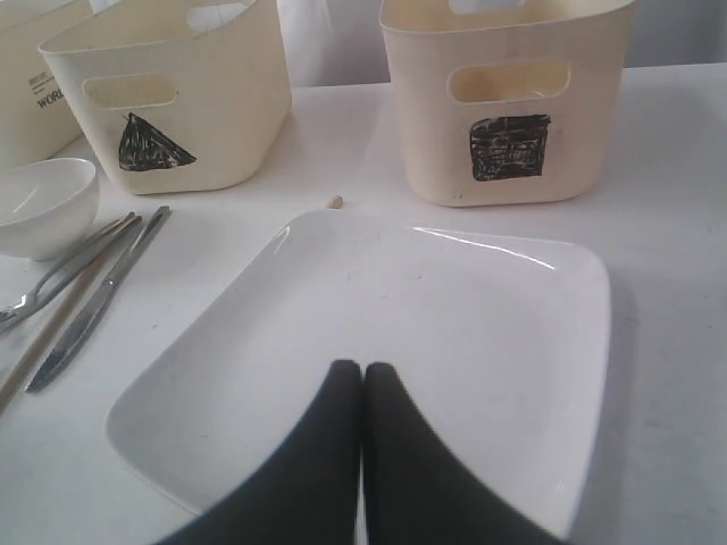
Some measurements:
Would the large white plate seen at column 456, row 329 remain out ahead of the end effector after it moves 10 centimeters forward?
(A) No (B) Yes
(B) Yes
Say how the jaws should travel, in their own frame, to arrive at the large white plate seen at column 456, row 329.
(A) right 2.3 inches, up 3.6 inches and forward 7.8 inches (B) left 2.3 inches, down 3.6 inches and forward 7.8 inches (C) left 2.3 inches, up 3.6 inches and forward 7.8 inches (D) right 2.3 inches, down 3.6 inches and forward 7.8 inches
(D) right 2.3 inches, down 3.6 inches and forward 7.8 inches
